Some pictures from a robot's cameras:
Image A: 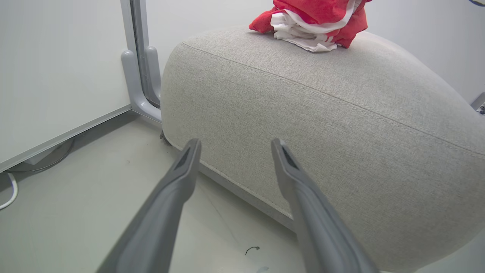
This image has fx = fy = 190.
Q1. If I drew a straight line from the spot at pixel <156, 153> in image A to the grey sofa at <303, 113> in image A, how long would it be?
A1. Around 47 centimeters.

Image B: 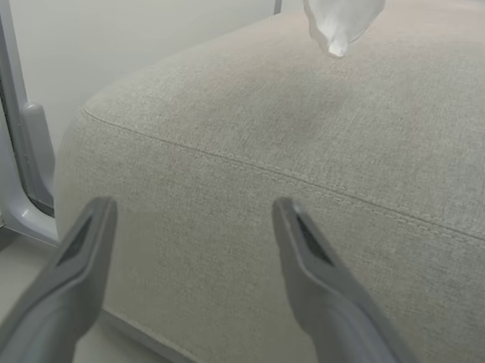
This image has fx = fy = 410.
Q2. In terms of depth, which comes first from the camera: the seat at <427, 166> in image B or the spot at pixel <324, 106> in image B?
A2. The seat at <427, 166> in image B is closer.

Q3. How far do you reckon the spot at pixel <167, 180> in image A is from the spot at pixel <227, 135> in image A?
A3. Roughly 24 centimeters in a straight line.

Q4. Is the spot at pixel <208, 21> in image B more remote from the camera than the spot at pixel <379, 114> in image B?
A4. yes

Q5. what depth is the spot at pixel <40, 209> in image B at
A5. Somewhere near 70 centimeters.

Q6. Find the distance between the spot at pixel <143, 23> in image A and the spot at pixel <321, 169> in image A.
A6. I'd say 59 centimeters.

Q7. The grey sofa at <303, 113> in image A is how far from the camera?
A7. Around 24 centimeters.

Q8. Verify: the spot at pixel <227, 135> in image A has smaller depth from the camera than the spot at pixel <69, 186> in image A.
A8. yes

